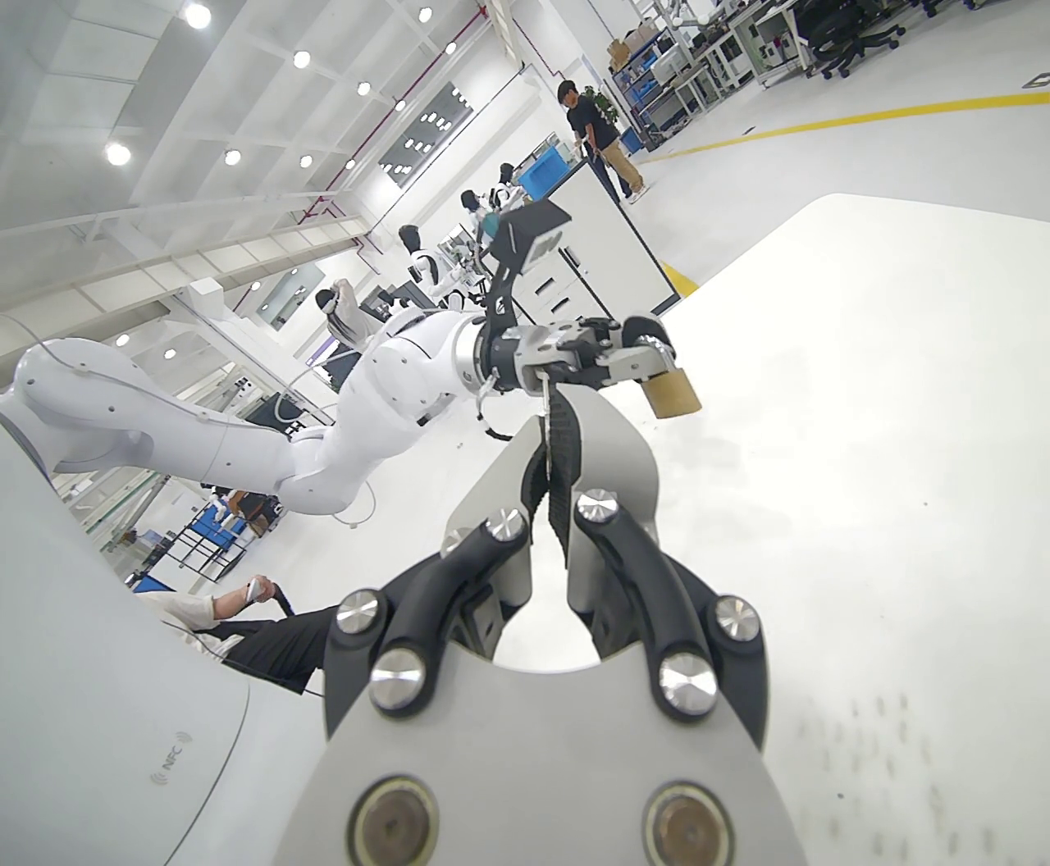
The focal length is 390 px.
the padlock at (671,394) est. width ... 0.03 metres.
